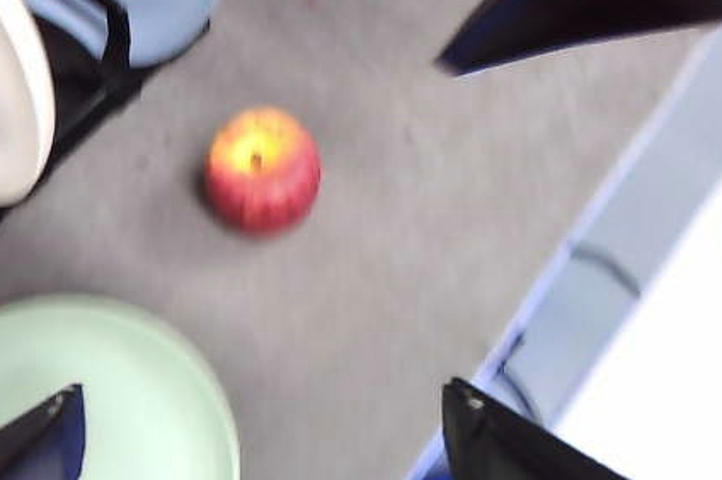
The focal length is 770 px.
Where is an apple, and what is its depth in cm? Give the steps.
Location: (263, 169)
Opposite edges: (262, 108), (262, 234)
Span in the image = 234 − 108 = 126 px
True span ≈ 7.6 cm
Distance = focal length × true span ÷ span in the image = 770 × 7.6 ÷ 126 = 46.4 cm
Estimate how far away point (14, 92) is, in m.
0.419
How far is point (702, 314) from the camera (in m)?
0.488
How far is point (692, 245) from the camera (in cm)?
50.7
